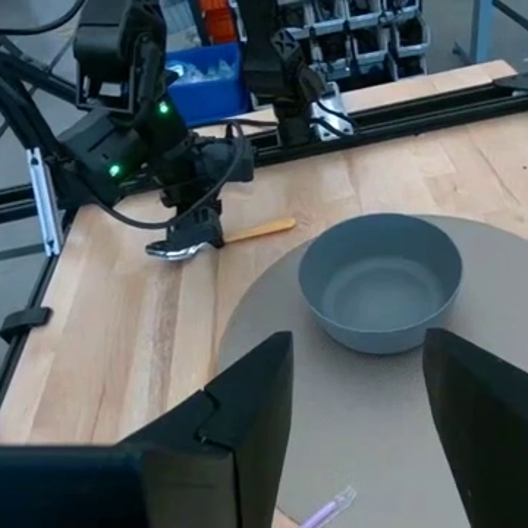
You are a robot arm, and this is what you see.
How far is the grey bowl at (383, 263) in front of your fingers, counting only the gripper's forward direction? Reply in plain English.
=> Moving straight along its axis, the tool tip reaches the level of the grey bowl at (383, 263) after 15.9 in.
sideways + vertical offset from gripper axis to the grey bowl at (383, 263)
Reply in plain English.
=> The in-plane displacement from the gripper axis to the grey bowl at (383, 263) amounts to 2.6 in to the right and 5.0 in down.
